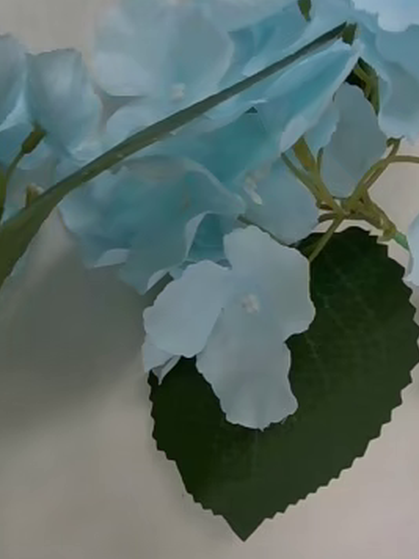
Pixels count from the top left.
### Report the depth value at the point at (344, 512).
around 26.2 centimetres

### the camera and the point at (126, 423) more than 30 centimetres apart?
no

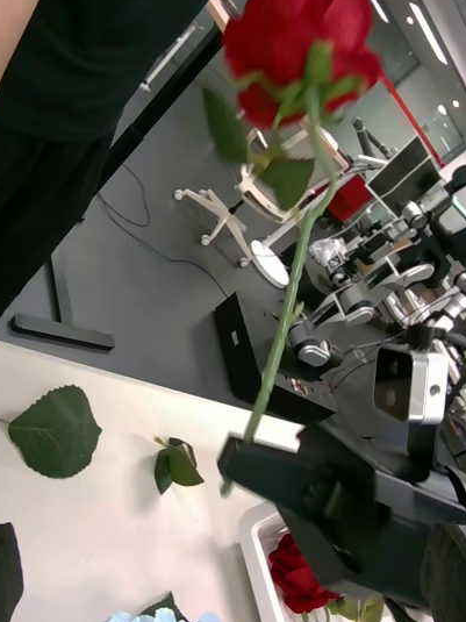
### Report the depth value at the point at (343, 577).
around 21.5 centimetres

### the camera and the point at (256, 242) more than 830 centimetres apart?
no

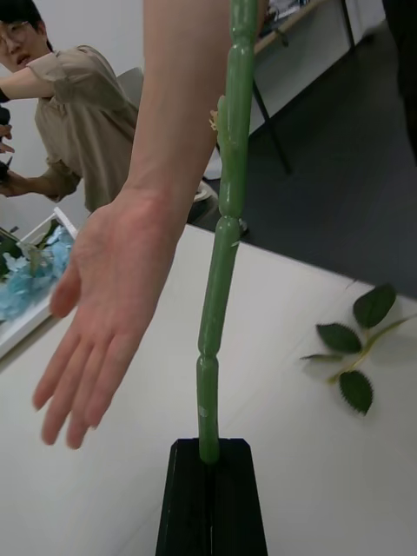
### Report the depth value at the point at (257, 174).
around 237.3 centimetres

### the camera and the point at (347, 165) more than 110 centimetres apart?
yes

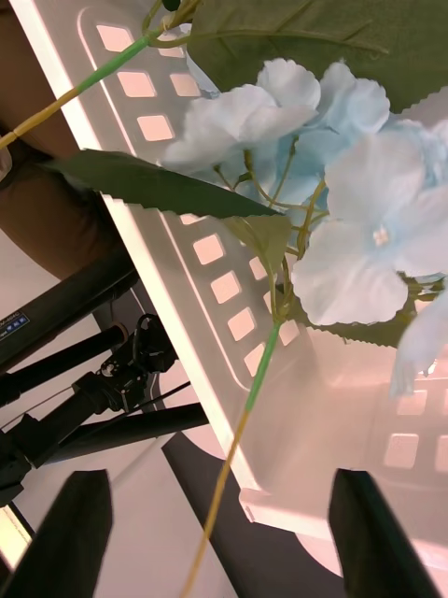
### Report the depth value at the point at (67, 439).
around 42.3 centimetres

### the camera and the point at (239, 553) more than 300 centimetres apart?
no

